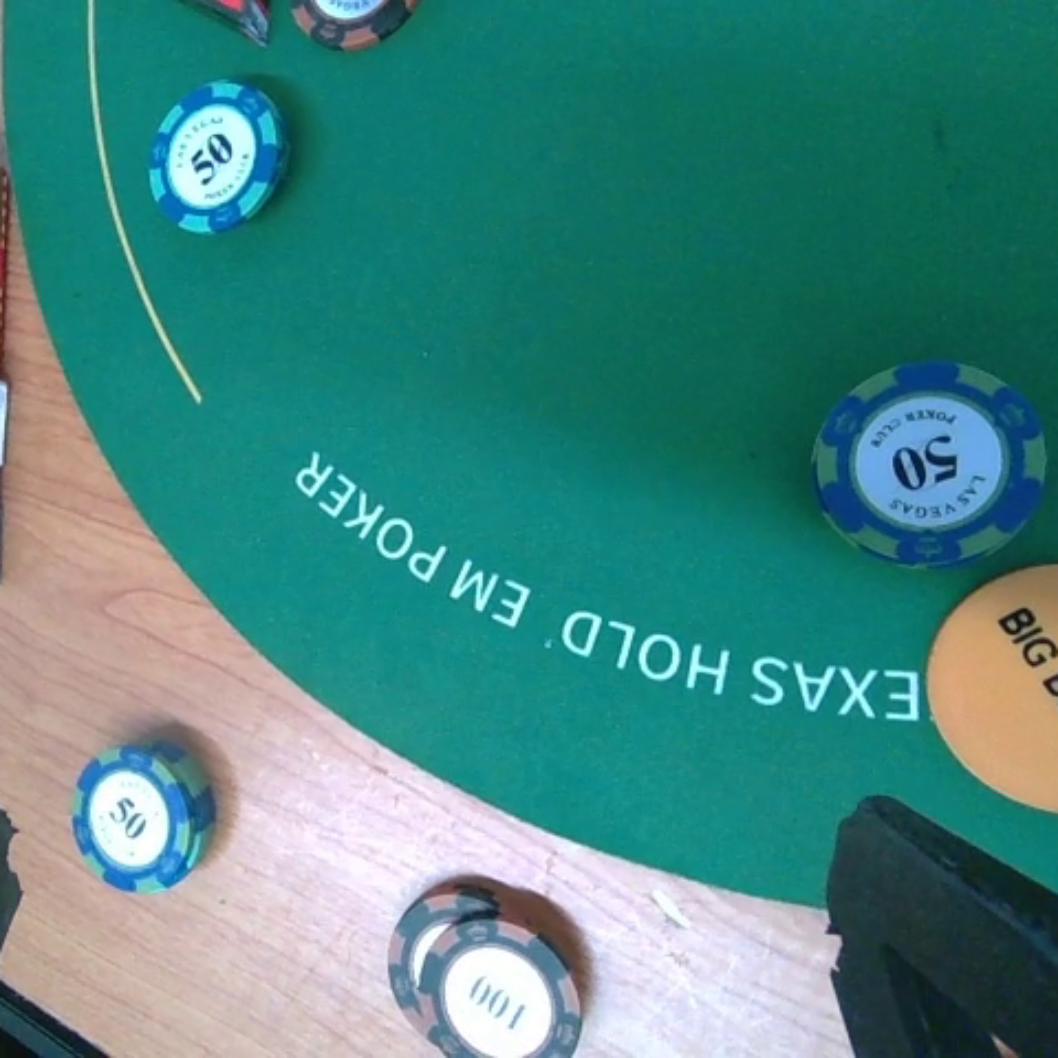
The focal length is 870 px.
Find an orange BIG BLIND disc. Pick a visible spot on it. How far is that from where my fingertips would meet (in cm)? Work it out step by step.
Where the fingertips would meet: at (426, 833), depth ~ 9.5 cm
Orange BIG BLIND disc: at (1026, 655), depth ~ 17.1 cm
Forward = object depth - fingertip depth = 17.1 - 9.5 = 7.6 cm
Right of the fingertips ~ 12.1 cm
Down from the fingertips ~ -0.8 cm
Distance = sqrt(forward**2 + right**2 + down**2) = sqrt(7.6**2 + 12.1**2 + (-0.8)**2) = 14.3 cm
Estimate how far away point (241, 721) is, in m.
0.240
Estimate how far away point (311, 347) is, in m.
0.233
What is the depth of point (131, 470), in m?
0.253
